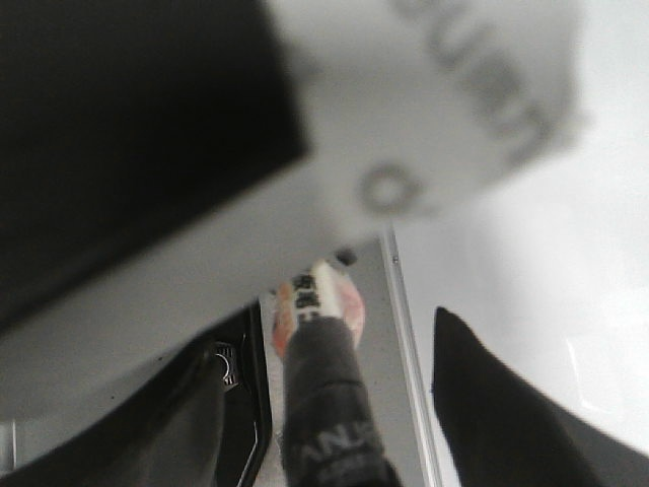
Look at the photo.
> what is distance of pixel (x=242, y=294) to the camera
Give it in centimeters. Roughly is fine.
approximately 13 cm
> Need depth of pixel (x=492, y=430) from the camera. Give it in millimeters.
approximately 82 mm
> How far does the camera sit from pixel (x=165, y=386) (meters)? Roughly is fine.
approximately 0.09 m
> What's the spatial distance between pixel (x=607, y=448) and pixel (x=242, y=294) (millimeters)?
approximately 88 mm
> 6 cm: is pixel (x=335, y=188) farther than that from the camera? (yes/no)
yes
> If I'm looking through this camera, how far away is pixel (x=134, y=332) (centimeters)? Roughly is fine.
approximately 13 cm
